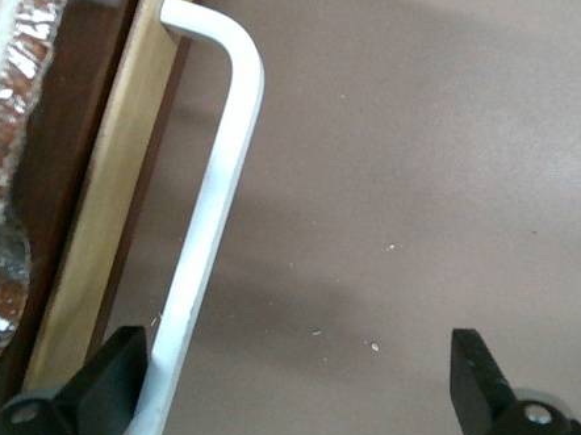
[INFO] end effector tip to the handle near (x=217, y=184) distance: 67 millimetres
